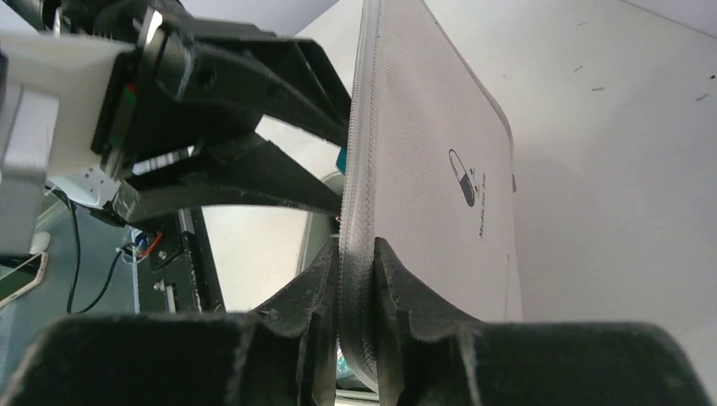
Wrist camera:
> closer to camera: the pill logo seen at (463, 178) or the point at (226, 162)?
the point at (226, 162)
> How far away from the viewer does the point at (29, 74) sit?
4.3 inches
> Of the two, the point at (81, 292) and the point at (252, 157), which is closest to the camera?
the point at (252, 157)
